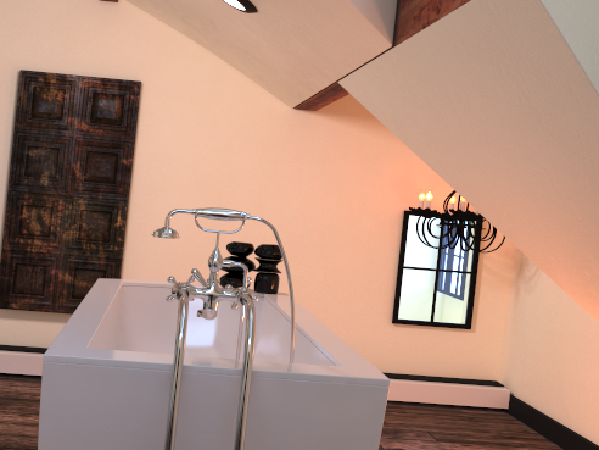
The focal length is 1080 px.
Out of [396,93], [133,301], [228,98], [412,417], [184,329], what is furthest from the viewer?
[228,98]

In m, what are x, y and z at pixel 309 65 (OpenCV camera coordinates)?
(0.04, -0.67, 4.49)

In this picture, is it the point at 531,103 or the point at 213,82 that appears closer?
the point at 531,103

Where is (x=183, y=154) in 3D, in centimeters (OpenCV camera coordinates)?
(-64, -39, 587)

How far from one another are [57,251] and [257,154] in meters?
1.20

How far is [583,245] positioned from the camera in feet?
9.35

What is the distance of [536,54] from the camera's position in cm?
237

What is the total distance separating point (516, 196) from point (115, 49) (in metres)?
3.26

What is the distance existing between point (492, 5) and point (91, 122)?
144 inches

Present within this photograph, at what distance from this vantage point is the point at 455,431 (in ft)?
17.4

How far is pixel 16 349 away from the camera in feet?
18.6

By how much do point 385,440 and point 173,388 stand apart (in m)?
2.66

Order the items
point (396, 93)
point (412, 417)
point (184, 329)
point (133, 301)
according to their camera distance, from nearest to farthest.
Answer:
point (184, 329) < point (396, 93) < point (133, 301) < point (412, 417)

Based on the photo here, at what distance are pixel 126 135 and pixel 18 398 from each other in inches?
59.9

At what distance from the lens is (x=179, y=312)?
2.47 metres

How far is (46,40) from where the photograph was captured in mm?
5770

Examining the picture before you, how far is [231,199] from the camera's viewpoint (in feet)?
19.4

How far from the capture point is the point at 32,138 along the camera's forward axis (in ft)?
18.7

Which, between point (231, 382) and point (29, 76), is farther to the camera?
point (29, 76)

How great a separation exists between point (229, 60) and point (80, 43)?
32.1 inches

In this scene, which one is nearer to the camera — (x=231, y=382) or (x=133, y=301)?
(x=231, y=382)

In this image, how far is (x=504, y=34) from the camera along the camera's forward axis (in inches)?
97.2

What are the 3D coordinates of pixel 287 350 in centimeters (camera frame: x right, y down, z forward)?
(-4, 42, 361)
